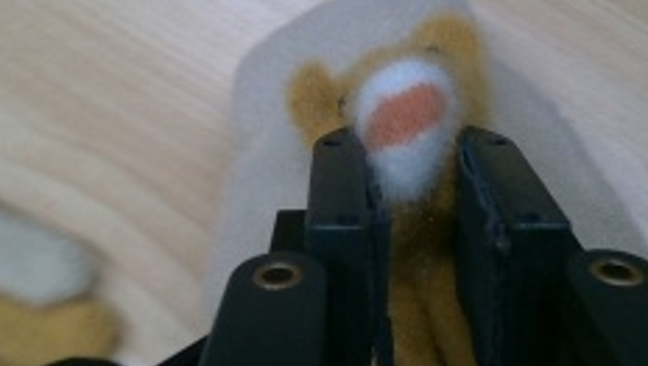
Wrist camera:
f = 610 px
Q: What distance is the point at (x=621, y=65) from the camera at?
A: 20.3 cm
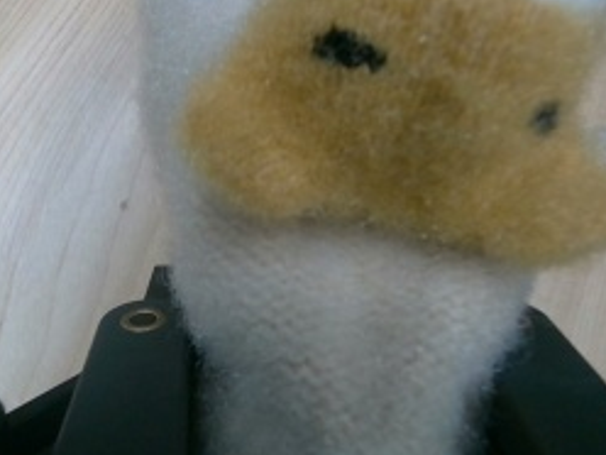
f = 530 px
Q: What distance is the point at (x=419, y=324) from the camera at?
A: 6.3 cm
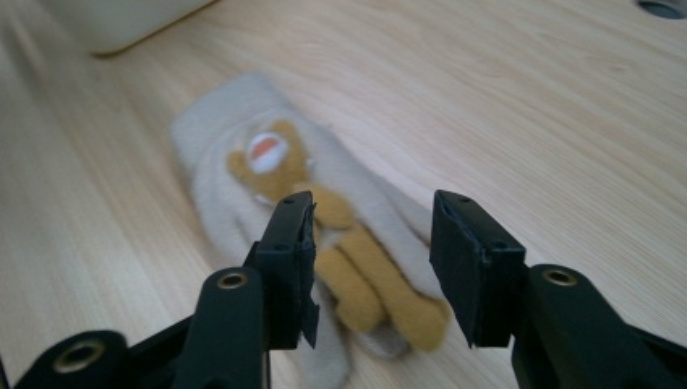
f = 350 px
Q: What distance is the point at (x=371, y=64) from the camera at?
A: 28.0 cm
